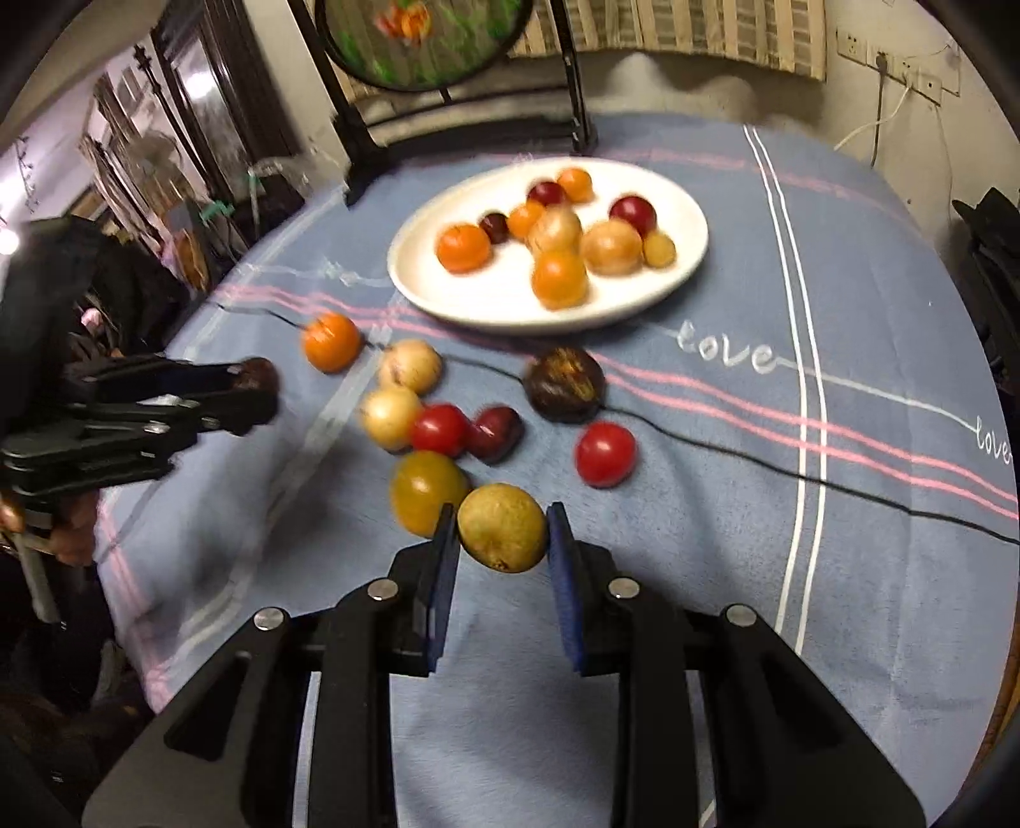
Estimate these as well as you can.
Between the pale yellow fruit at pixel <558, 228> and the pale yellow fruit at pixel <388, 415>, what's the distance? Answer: 17.7 cm.
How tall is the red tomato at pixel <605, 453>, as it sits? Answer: 2.1 cm.
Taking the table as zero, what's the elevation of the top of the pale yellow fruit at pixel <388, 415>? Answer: 2.8 cm.
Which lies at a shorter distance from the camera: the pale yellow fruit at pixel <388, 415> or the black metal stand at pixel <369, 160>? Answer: The pale yellow fruit.
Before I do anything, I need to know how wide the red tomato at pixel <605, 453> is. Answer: 3.0 cm.
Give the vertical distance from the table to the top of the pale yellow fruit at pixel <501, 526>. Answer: 8.4 cm.
